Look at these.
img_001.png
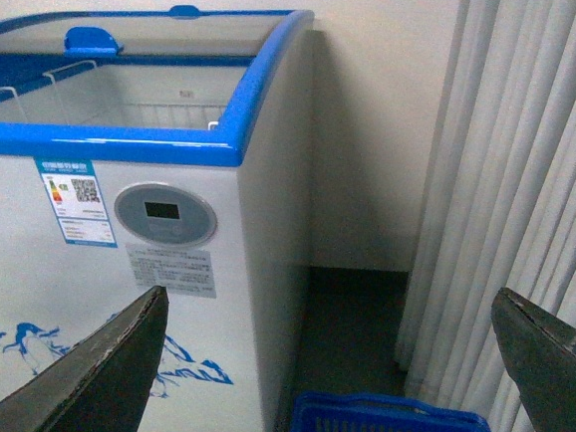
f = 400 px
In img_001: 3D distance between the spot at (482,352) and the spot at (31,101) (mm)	947
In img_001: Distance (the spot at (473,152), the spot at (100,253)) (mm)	580
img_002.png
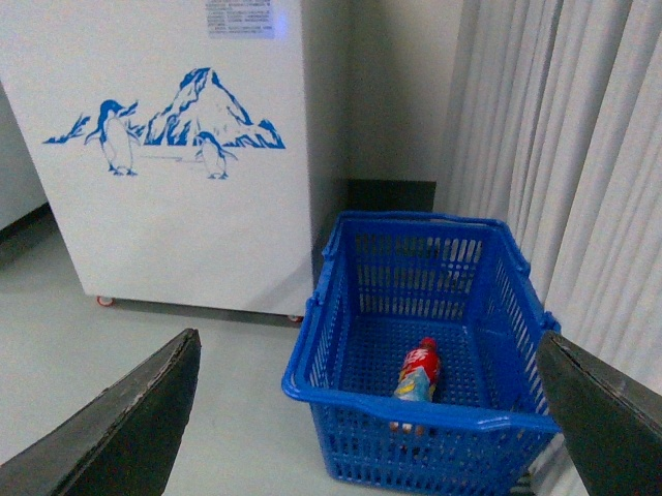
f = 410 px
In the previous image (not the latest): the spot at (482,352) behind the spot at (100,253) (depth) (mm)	195
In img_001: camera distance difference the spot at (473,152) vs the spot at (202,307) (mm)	152
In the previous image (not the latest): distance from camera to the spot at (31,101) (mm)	759
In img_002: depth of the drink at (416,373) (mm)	689
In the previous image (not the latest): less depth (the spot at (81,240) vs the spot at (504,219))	spot at (81,240)
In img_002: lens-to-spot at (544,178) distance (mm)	581
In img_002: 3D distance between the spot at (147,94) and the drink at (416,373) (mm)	613
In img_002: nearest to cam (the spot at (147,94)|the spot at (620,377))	spot at (620,377)
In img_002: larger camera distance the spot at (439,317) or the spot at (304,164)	spot at (439,317)
